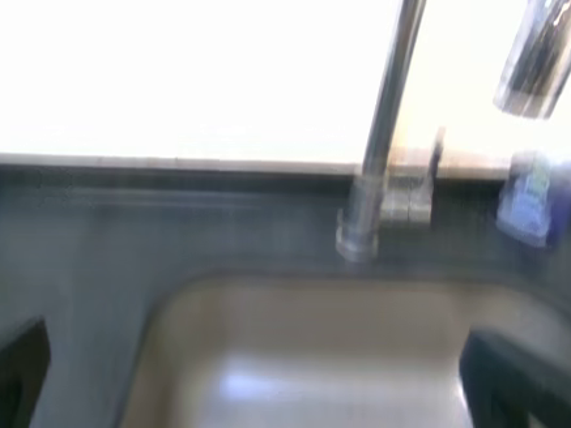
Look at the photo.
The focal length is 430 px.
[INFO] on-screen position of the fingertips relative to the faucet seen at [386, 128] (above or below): below
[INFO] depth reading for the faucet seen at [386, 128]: 16.8 inches
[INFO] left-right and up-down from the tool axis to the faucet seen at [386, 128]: right by 4.7 inches, down by 2.7 inches
